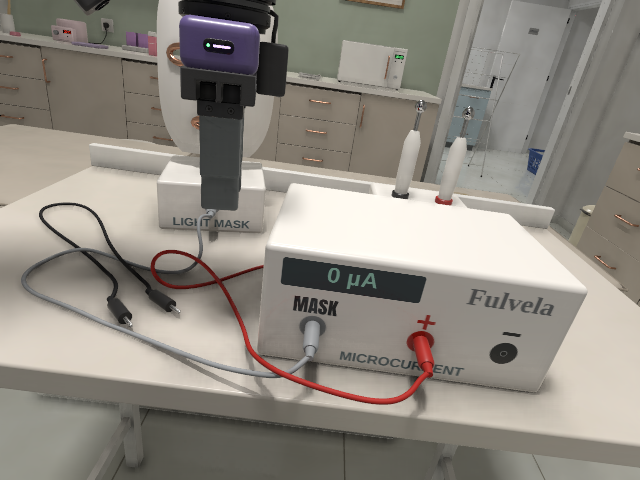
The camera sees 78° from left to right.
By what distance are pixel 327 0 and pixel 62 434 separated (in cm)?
283.9

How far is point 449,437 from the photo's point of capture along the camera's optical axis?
314 mm

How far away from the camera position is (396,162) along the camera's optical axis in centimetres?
263.9

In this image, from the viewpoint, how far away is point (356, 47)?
2.486m

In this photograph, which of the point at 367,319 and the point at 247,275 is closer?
the point at 367,319

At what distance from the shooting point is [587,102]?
2936 mm

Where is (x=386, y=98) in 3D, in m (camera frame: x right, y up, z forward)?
(0.418, 0.890, 2.468)

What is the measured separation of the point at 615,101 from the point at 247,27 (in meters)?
3.539

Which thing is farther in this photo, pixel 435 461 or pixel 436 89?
pixel 436 89

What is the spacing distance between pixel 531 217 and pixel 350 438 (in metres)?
0.854

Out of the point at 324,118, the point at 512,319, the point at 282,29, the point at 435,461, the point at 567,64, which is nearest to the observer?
the point at 512,319

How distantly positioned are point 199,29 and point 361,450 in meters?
1.211

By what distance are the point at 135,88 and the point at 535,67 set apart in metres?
5.659

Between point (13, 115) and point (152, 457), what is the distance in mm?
2614

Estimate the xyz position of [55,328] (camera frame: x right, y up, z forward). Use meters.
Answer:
(-0.228, -0.076, 0.339)

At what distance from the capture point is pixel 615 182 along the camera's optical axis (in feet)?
6.922

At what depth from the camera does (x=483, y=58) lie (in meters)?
5.880

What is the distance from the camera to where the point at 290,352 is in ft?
1.105

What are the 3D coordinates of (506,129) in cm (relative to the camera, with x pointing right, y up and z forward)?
(292.4, 173.3, 615.6)

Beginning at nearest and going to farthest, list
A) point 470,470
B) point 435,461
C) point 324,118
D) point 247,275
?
1. point 247,275
2. point 435,461
3. point 470,470
4. point 324,118

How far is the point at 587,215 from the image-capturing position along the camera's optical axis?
8.209 feet

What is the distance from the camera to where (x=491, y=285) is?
29.9cm
